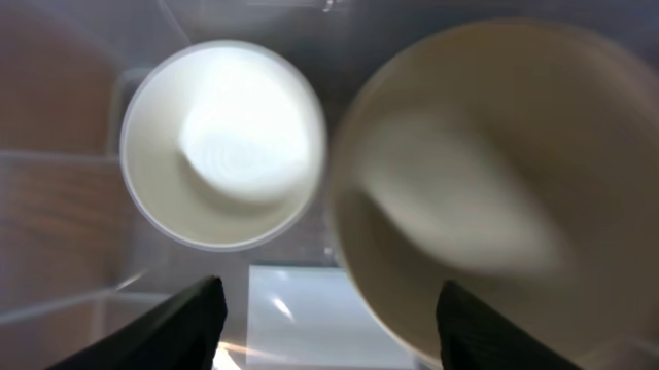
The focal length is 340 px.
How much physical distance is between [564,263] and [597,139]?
6.8 cm

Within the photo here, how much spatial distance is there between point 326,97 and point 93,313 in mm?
251

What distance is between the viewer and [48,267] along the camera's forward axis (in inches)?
10.39

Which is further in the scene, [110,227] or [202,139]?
[110,227]

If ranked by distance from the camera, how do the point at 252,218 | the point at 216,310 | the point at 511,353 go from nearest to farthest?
the point at 511,353 → the point at 216,310 → the point at 252,218

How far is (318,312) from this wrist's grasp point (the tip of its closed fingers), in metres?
0.169

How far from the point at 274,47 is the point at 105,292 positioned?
0.236m

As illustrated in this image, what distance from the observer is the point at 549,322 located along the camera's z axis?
171mm

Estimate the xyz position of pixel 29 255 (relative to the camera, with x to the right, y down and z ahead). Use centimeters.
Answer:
(-23.8, 5.8, 26.5)

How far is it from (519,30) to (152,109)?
0.206m

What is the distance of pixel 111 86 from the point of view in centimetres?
27.1

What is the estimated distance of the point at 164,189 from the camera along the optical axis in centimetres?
20.8

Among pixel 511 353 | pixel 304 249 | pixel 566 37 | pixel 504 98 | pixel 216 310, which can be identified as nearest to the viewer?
pixel 511 353

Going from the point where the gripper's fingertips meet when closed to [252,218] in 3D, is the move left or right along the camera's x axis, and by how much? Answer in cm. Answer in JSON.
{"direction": "left", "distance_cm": 4.7}

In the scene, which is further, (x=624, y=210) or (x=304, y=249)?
(x=304, y=249)

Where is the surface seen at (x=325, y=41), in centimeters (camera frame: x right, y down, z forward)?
(0.0, -11.4, 26.7)

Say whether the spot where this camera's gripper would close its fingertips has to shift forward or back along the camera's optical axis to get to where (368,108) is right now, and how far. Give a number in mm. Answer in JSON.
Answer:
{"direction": "forward", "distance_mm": 77}

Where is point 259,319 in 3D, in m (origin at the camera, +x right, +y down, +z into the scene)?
(-0.051, 0.103, 0.253)

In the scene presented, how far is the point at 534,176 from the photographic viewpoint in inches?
7.43

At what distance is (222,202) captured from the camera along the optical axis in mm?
220

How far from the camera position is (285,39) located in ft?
0.879

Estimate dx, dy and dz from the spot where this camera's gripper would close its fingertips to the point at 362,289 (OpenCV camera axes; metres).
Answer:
(0.018, 0.017, 0.067)

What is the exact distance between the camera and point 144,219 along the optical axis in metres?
0.262

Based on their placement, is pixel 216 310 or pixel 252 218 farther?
pixel 252 218

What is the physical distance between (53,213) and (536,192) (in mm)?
350

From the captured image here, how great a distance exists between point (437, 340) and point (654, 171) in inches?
5.16

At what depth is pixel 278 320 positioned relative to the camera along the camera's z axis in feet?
0.829
